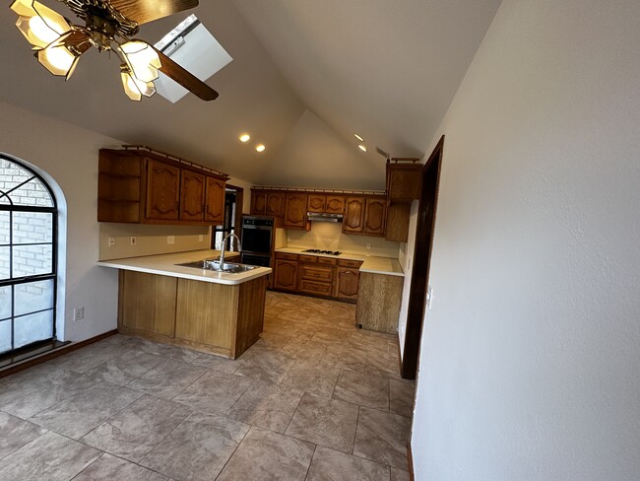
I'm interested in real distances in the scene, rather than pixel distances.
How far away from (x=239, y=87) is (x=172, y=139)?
1091mm

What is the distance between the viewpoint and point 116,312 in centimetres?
324

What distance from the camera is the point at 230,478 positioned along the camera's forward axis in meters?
1.54

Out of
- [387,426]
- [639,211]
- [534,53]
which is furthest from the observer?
[387,426]

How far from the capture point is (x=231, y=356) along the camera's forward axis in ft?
9.27

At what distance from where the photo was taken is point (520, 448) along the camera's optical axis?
22.7 inches

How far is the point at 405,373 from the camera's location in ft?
8.89

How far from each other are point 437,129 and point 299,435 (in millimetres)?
2446

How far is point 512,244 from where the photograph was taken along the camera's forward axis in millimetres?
715

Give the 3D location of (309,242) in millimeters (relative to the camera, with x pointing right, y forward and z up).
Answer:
(-232, 6082, -55)

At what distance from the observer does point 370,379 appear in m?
2.62

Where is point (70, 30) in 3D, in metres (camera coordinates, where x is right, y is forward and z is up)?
(-1.11, 1.20, 0.93)

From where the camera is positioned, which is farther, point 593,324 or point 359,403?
point 359,403

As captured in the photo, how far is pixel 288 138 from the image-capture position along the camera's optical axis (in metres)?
4.85

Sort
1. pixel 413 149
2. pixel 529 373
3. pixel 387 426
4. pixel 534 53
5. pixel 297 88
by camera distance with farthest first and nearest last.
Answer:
pixel 297 88, pixel 413 149, pixel 387 426, pixel 534 53, pixel 529 373

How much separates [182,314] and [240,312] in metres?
0.70

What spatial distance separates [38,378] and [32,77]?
244 cm

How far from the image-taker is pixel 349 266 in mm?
5145

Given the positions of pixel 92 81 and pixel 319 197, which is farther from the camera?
pixel 319 197

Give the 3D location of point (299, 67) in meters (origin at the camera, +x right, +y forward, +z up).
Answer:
(-0.20, 2.63, 1.68)

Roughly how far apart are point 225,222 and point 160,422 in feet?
13.0

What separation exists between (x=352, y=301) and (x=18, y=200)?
4.56 metres
